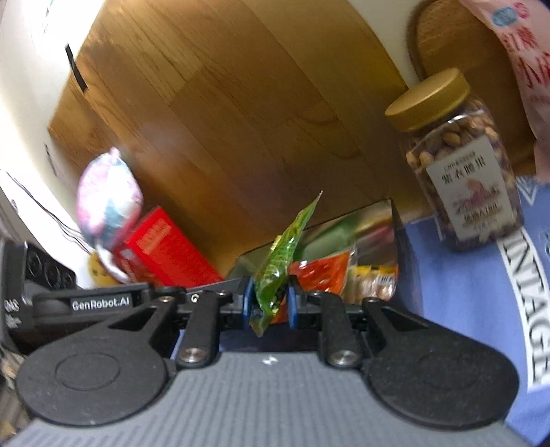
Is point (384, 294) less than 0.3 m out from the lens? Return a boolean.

true

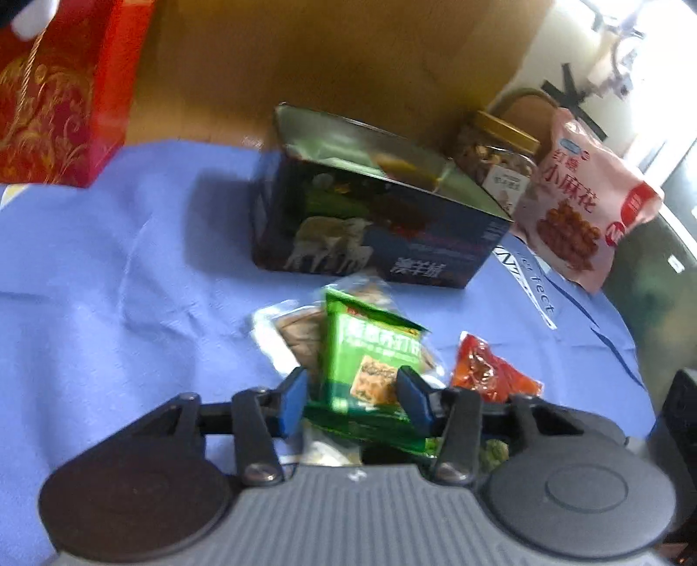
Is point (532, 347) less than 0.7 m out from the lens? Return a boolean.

true

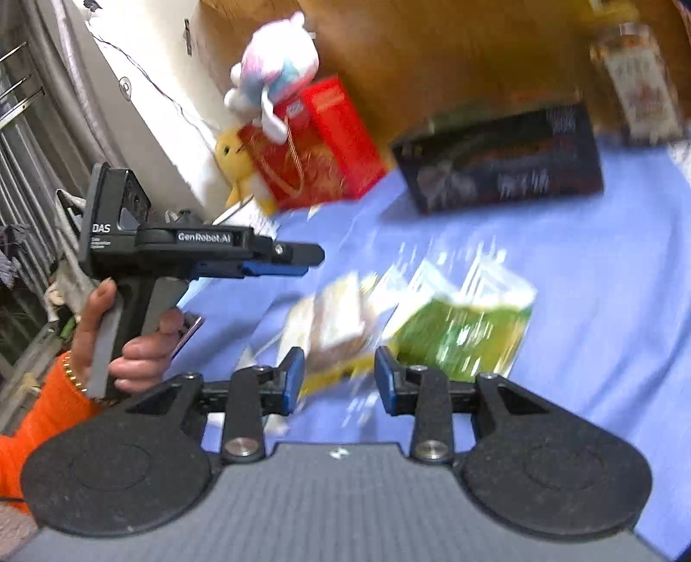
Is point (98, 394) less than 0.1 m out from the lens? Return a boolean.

false

